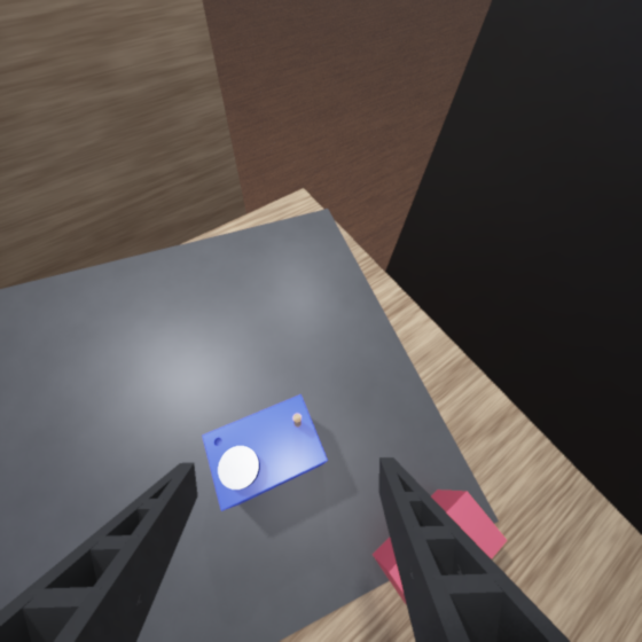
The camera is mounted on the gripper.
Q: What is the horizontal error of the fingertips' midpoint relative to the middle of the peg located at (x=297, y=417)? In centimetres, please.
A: 3.6
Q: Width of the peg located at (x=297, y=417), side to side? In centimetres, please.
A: 0.6
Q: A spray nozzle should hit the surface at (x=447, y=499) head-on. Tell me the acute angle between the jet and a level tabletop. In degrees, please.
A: 0
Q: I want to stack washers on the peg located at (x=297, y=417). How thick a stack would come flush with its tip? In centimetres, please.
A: 2.2
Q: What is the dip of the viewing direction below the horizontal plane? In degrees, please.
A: 63
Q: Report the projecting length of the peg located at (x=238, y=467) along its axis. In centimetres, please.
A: 1.3
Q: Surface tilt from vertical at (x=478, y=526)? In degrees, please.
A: 90
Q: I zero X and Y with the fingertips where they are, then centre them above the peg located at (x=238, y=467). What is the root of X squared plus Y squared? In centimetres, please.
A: 3.6
